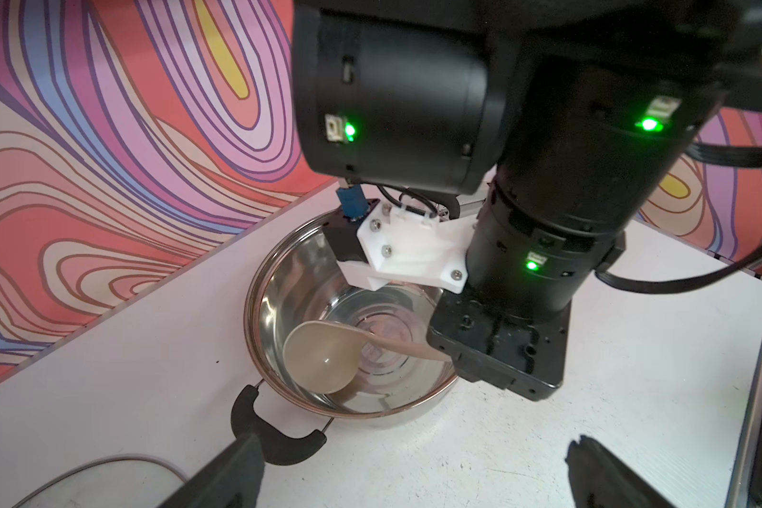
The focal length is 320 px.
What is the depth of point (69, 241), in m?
0.420
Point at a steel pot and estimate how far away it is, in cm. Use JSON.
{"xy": [301, 290], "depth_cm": 40.2}
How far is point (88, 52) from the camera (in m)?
0.359
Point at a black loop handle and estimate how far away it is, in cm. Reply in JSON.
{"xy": [286, 451], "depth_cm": 24.9}
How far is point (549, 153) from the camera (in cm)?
10.3
